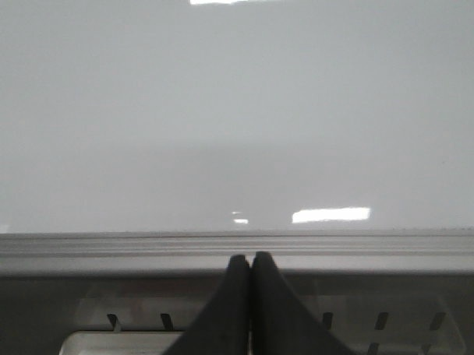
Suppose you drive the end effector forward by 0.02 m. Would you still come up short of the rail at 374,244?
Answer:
Yes
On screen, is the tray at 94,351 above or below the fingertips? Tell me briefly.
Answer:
In the picture, the tray at 94,351 is below the fingertips.
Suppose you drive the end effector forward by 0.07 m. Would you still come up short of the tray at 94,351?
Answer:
Yes
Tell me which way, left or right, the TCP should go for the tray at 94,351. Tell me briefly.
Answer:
The side of the gripper that the tray at 94,351 is on is the left.
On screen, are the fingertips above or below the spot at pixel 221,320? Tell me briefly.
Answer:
In the photo, the fingertips are above the spot at pixel 221,320.
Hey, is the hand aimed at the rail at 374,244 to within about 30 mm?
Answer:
No
